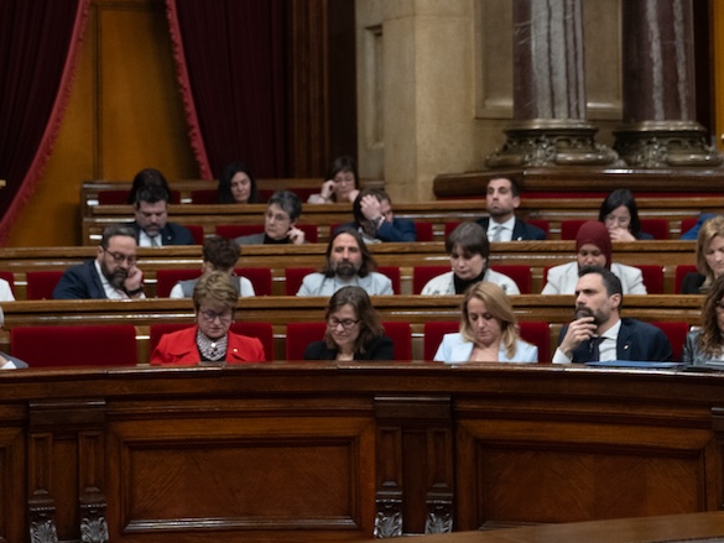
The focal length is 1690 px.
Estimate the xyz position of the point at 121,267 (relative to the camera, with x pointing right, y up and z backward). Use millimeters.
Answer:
(-996, 15, -6972)

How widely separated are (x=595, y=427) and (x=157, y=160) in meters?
7.09

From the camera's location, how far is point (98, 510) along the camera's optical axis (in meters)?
4.96

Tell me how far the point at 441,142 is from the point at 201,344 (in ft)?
16.4

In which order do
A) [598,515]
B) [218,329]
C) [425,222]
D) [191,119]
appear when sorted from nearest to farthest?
[598,515], [218,329], [425,222], [191,119]

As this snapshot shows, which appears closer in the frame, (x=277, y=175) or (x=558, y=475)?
(x=558, y=475)

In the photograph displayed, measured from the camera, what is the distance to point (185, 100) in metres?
11.1

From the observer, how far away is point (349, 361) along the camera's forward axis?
16.9ft

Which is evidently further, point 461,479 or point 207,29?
point 207,29

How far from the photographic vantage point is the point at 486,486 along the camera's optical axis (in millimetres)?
4953

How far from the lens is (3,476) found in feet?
16.0

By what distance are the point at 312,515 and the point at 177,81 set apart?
6.71 m

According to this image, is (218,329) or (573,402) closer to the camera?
(573,402)

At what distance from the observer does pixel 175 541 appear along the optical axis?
16.6ft

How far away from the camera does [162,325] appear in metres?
6.28

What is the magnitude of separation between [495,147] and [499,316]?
5.20m

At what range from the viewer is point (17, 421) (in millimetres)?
4880

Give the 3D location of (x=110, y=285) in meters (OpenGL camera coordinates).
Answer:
(-1.05, -0.06, -7.04)

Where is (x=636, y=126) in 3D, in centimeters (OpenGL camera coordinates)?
(165, 87, -1025)

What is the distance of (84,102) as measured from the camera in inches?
443

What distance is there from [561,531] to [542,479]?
258cm

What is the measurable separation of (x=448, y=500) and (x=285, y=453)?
0.52m

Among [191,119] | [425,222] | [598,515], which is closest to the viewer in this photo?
[598,515]
